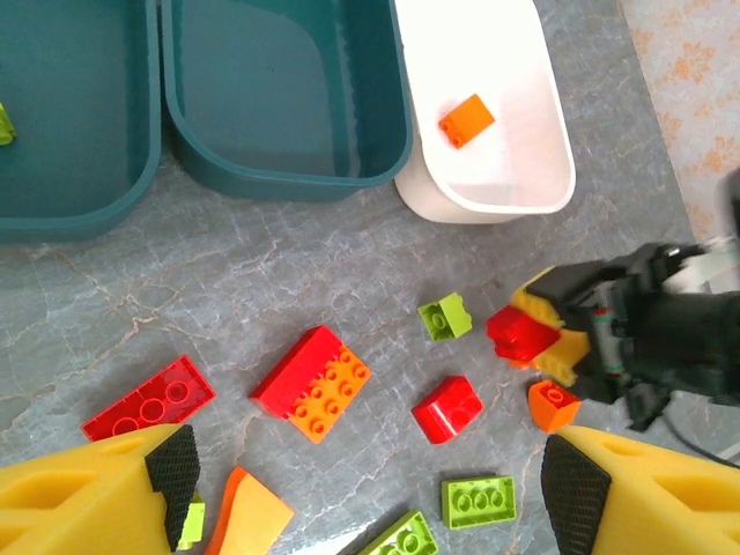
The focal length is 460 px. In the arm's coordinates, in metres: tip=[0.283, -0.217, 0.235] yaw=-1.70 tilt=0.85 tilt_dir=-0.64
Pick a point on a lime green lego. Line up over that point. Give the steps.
Lime green lego: pixel (479, 502)
Where the gripper would land: (202, 417)
Error right in the image: about 0.208 m
Error up in the image: about -0.069 m
Image right, in the arm's axes = (cos(yaw), sin(yaw)) = (cos(-1.70), sin(-1.70)) = (-0.129, -0.992)
Image up, in the arm's axes = (-sin(yaw), cos(yaw)) = (0.992, -0.129)
Move = error right * image right + error up * image up = 0.208 * (-0.129, -0.992) + (-0.069) * (0.992, -0.129) = (-0.095, -0.197) m
New position = tip + move = (0.283, -0.217) + (-0.095, -0.197) = (0.188, -0.414) m
Distance to move = sqrt((-0.095)^2 + (-0.197)^2) = 0.219 m
Already lined up (within 0.02 m)? 0.219 >= 0.02, so no
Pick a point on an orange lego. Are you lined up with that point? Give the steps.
Orange lego: pixel (466, 121)
Where the gripper would land: (202, 417)
Error right in the image: about 0.203 m
Error up in the image: about 0.252 m
Image right, in the arm's axes = (cos(yaw), sin(yaw)) = (cos(-1.70), sin(-1.70)) = (-0.129, -0.992)
Image up, in the arm's axes = (-sin(yaw), cos(yaw)) = (0.992, -0.129)
Move = error right * image right + error up * image up = 0.203 * (-0.129, -0.992) + 0.252 * (0.992, -0.129) = (0.224, -0.234) m
New position = tip + move = (0.283, -0.217) + (0.224, -0.234) = (0.507, -0.451) m
Distance to move = sqrt(0.224^2 + (-0.234)^2) = 0.324 m
Lined up (within 0.02 m)? 0.324 >= 0.02, so no
